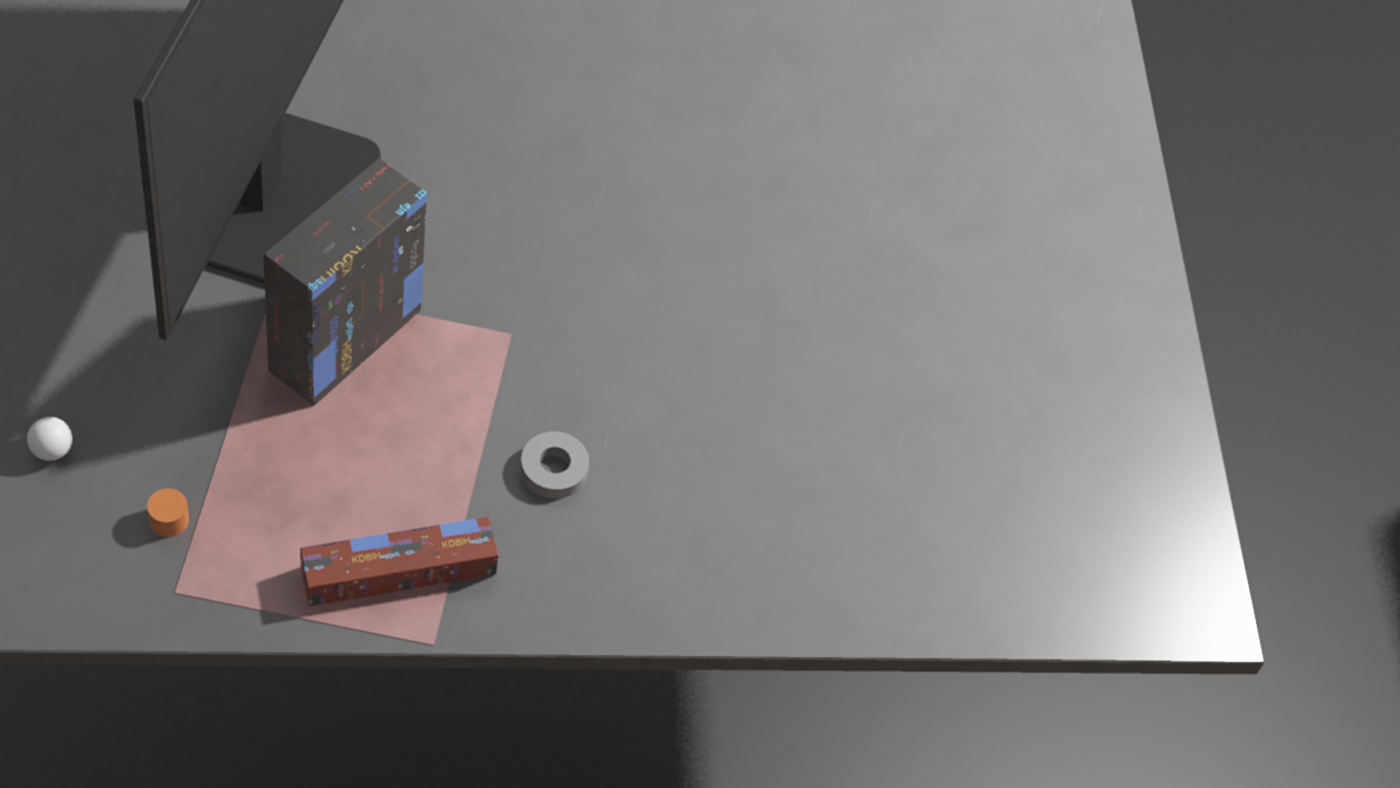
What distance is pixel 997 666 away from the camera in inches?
95.61

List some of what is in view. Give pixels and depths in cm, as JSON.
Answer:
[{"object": "ball", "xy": [49, 438], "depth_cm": 237.5}, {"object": "cylinder", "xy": [168, 512], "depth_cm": 235.8}]

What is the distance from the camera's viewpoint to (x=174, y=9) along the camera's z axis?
2.745 metres

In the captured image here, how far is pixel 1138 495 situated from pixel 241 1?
3.442 ft

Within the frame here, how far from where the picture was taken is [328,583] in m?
2.325

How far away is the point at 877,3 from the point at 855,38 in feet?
0.214

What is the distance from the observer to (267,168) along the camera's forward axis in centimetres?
255.5

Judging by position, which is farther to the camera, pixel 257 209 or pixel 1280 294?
pixel 1280 294

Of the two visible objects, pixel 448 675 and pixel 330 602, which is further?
pixel 448 675

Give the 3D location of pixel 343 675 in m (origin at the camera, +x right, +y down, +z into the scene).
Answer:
(-0.493, 0.389, 3.343)

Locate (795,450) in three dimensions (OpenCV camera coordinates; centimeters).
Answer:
(10.0, 5.9, 252.4)

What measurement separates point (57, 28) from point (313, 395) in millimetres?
580

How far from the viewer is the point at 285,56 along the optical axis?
2449mm

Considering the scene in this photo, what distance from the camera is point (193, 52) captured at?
214.5 centimetres

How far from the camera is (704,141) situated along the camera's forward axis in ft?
8.977

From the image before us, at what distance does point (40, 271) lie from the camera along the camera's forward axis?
99.53 inches

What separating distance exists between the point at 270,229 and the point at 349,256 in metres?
0.275
